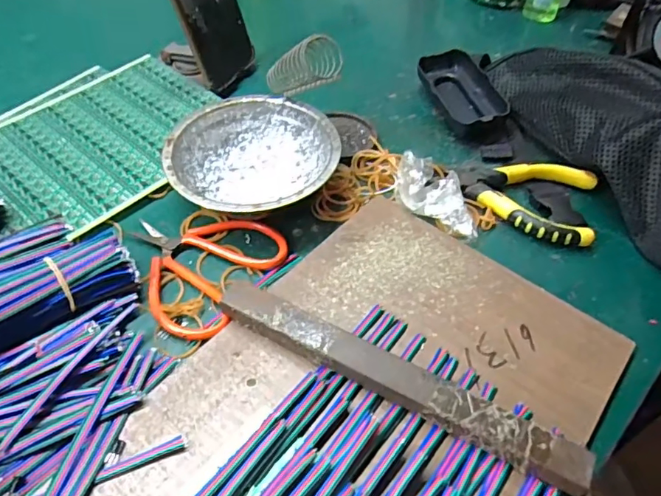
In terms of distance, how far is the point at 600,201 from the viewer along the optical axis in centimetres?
39.7

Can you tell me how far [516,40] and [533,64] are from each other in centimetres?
19.5

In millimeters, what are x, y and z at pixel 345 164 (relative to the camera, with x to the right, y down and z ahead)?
(13, -70, 416)

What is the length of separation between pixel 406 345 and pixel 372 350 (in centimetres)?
3.0

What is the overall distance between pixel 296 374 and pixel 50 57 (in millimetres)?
468

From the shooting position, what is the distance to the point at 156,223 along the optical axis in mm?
375

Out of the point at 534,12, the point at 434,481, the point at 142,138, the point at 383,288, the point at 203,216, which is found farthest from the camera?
the point at 534,12

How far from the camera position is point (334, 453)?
255mm

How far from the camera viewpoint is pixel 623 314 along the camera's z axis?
0.340 metres

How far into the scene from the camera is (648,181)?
36.0cm

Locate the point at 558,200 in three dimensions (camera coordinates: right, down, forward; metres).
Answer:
(0.177, -0.037, 0.388)

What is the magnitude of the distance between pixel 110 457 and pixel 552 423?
9.41 inches

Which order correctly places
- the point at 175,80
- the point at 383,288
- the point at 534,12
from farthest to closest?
the point at 534,12, the point at 175,80, the point at 383,288

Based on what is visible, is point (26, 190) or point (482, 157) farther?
point (482, 157)

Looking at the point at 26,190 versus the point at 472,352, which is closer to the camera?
the point at 472,352

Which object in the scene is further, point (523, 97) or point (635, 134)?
point (523, 97)

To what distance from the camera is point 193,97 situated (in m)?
0.459

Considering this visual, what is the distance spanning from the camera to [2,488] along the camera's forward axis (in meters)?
0.248

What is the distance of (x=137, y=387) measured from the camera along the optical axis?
28.2 centimetres

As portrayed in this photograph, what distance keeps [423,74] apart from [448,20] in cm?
32.7

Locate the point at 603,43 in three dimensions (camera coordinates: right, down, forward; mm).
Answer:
(306, -229, 561)

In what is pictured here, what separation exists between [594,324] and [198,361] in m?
0.249

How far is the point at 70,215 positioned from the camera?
36.9 centimetres
